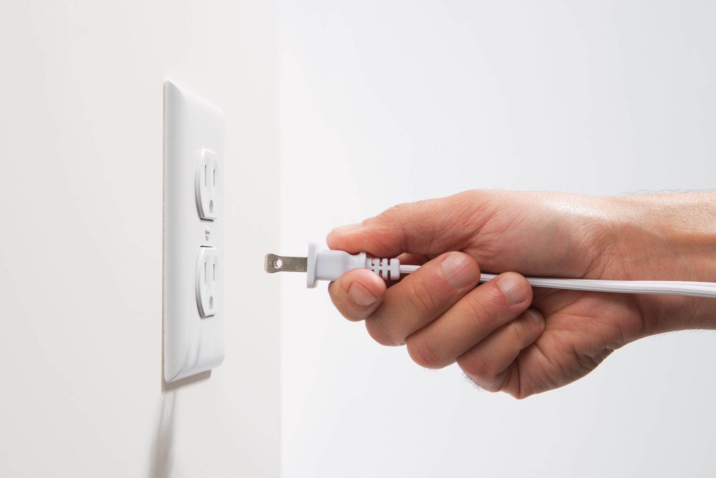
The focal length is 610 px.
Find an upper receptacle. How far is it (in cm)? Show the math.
Position in the image: (207, 184)
Endpoints: (206, 219), (207, 150)
Apparent size = √((207 − 206)² + (219 − 150)²) = 69 px
Actual size ≈ 2.8 cm
Distance from the camera = focal length × actual size ÷ apparent size = 610 × 2.8 ÷ 69 = 24.8 cm
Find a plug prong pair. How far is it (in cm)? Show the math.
Position in the image: (285, 264)
Endpoints: (263, 263), (308, 264)
Apparent size = √((308 − 263)² + (264 − 263)²) = 45 px
Actual size ≈ 1.7 cm
Distance from the camera = focal length × actual size ÷ apparent size = 610 × 1.7 ÷ 45 = 23.0 cm
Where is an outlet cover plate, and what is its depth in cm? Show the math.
Position in the image: (190, 234)
Endpoints: (188, 92), (190, 373)
Apparent size = √((190 − 188)² + (373 − 92)²) = 281 px
Actual size ≈ 10.9 cm
Distance from the camera = focal length × actual size ÷ apparent size = 610 × 10.9 ÷ 281 = 23.7 cm
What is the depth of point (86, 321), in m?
0.193
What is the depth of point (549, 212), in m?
0.285
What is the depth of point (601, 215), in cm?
29.5
